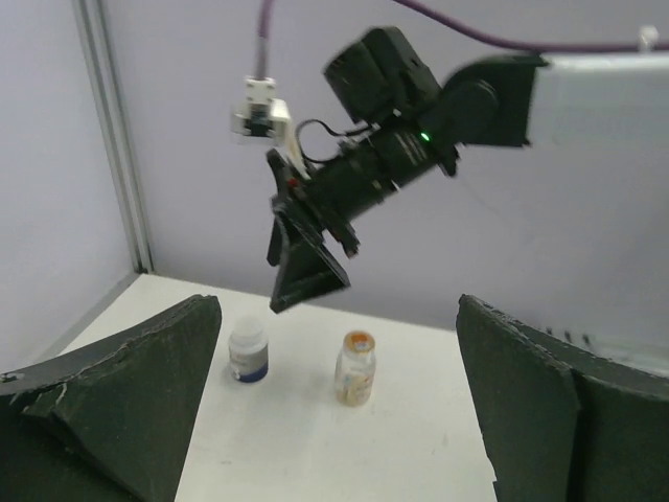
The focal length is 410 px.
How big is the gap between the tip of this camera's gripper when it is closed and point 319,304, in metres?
0.584

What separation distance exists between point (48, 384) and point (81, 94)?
644 millimetres

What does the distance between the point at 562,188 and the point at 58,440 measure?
0.624 metres

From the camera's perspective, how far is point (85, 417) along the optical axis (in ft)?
0.243

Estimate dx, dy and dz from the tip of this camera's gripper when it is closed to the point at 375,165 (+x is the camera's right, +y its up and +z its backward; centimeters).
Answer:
(3.3, 9.0, -18.4)

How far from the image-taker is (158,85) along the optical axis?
1.945ft

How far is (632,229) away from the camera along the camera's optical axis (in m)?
0.573

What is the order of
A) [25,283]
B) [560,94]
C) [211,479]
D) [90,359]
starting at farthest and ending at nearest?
[25,283] → [211,479] → [560,94] → [90,359]

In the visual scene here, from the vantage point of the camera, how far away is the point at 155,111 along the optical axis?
0.615 metres

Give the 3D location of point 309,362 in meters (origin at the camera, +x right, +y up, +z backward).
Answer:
(-0.036, -0.153, -0.587)

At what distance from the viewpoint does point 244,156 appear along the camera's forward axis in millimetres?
628

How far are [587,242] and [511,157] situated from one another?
180 mm

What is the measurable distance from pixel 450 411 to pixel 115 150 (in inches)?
24.78

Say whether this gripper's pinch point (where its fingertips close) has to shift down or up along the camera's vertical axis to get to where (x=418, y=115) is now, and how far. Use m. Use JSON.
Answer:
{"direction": "up", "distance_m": 0.125}

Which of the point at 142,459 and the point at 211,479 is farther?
the point at 211,479

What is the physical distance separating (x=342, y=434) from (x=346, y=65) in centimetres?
40.7

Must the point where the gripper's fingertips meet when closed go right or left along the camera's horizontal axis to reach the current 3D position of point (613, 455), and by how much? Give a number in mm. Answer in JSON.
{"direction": "right", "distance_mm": 43}

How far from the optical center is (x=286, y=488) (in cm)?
43.8

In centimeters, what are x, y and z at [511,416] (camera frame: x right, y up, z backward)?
(4.4, -4.0, -10.0)

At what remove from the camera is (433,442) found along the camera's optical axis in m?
0.495

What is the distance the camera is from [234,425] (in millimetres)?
495

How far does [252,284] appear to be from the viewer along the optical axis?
755 millimetres

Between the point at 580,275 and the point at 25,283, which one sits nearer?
the point at 25,283

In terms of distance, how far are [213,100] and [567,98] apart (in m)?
0.477

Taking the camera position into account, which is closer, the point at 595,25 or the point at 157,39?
the point at 595,25

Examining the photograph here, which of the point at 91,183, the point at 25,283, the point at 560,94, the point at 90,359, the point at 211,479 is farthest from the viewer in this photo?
the point at 91,183

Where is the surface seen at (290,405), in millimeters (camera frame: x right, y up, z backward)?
(-58, -193, -525)
